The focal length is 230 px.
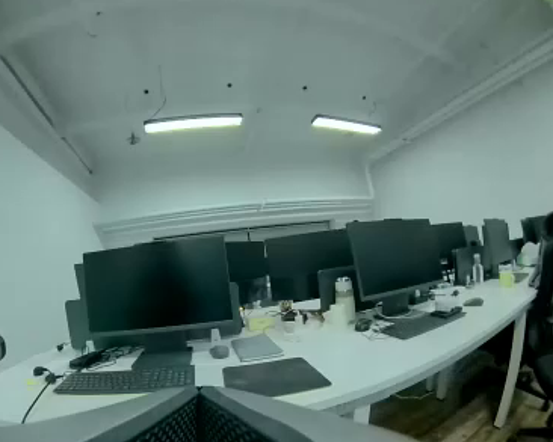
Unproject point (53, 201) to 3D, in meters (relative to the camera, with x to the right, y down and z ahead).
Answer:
(-2.570, -0.409, 1.916)

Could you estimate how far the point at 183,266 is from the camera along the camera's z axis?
2.378 ft

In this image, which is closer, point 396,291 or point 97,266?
point 97,266

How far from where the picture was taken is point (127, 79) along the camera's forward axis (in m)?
2.32

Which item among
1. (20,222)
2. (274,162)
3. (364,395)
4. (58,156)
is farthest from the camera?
(274,162)

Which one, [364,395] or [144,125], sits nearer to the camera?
[364,395]

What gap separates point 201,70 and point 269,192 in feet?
7.36

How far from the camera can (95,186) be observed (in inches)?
130.29

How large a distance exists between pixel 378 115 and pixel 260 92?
2.23 metres

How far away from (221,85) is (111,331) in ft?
10.90

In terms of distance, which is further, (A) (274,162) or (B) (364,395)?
(A) (274,162)

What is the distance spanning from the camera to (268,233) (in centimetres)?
422.3

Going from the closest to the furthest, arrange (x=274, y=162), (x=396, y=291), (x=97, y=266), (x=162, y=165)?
1. (x=97, y=266)
2. (x=396, y=291)
3. (x=162, y=165)
4. (x=274, y=162)

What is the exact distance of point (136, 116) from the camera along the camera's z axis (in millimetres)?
2894

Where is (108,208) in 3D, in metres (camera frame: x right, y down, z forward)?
(-2.851, -0.353, 3.283)

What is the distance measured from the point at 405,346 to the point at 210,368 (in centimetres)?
62.8

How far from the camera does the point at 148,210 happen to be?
3.49 meters

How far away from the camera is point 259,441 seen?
0.180ft

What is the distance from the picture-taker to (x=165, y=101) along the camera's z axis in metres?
2.91

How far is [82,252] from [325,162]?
459.5 centimetres

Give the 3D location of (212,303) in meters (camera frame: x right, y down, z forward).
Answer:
(-0.210, 0.281, 0.719)

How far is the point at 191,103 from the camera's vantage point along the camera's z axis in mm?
3111

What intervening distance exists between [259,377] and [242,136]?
13.347 ft
